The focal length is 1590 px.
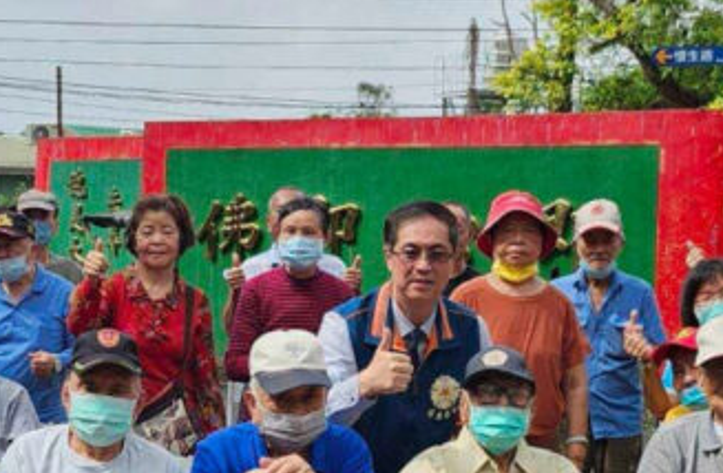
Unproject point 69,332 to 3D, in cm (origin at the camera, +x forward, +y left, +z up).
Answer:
(650, 120, -40)

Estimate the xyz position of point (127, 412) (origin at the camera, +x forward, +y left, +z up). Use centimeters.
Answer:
(473, 70, -53)

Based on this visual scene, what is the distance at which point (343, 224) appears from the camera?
1534cm

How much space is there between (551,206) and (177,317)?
8487 millimetres

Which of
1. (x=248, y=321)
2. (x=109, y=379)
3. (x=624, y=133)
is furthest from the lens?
(x=624, y=133)

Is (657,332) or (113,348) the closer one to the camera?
(113,348)

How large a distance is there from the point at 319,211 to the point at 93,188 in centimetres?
1554

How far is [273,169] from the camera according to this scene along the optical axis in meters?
16.0

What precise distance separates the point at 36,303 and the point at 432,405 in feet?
7.15

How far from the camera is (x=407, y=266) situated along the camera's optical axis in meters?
5.25

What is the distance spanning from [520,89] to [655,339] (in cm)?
1983

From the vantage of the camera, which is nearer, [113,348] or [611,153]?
[113,348]

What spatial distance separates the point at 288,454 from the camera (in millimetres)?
4492

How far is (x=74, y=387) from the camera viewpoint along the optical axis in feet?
15.6

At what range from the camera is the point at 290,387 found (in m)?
4.44

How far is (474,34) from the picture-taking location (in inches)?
1748

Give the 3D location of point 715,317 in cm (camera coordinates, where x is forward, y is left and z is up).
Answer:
(517, -114, -26)

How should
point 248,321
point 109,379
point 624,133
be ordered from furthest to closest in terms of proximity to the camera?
point 624,133
point 248,321
point 109,379

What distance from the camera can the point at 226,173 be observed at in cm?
1633

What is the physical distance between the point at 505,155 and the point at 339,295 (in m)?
8.39

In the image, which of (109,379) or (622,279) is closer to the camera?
(109,379)

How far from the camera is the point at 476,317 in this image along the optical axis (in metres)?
5.48

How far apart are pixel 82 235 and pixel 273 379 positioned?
57.3 feet
